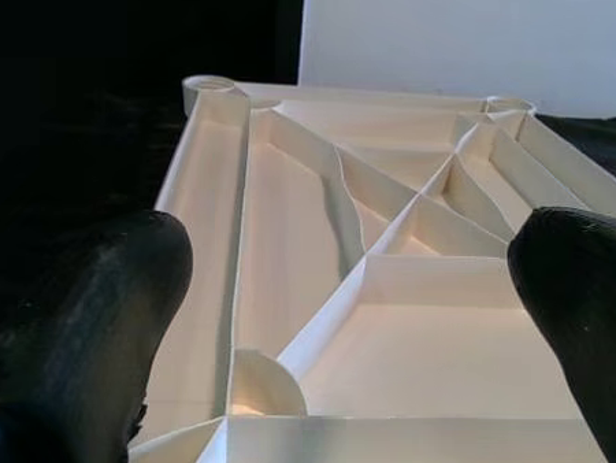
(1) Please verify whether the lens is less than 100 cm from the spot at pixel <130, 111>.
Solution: Yes.
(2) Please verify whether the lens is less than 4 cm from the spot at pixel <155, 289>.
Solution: No.
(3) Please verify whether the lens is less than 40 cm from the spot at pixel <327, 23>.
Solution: No.
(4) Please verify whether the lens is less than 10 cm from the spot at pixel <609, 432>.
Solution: Yes.
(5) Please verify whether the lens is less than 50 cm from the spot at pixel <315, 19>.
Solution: No.
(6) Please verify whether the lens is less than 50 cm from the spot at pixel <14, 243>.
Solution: Yes.
